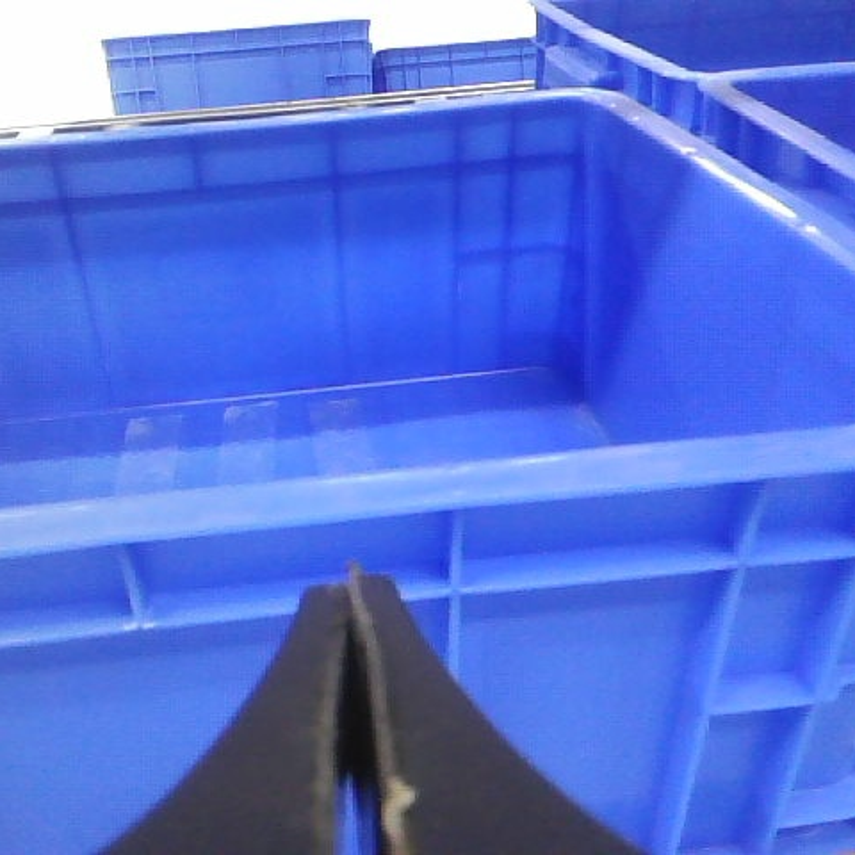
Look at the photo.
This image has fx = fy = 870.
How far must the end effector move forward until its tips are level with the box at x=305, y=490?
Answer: approx. 0.064 m
